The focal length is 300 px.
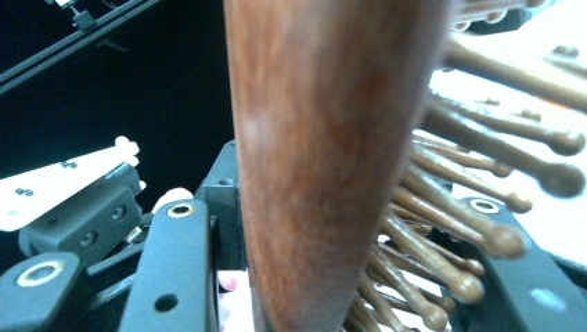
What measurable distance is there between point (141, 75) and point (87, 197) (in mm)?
1067

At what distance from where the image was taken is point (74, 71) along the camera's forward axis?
970 millimetres

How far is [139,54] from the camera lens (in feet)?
3.398

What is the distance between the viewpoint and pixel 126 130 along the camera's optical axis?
1114mm

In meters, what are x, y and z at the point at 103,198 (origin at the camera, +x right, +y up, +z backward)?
(-0.096, -0.016, -0.151)

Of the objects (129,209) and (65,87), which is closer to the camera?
(129,209)

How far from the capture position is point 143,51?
1037 millimetres

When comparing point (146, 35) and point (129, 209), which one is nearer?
point (129, 209)

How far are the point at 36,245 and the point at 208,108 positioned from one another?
110.7 centimetres

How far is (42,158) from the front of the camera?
98.5 cm

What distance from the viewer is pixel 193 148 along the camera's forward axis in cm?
122.6

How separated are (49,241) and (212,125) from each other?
1127 mm

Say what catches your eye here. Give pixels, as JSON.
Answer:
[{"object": "bristles", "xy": [443, 228]}]

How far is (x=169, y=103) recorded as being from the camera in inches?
44.59

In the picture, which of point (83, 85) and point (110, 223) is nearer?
point (110, 223)

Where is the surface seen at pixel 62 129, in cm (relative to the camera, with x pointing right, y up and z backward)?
(-77.4, 12.7, -100.6)

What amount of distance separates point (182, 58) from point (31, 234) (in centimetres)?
108.6

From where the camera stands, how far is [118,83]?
1046 mm
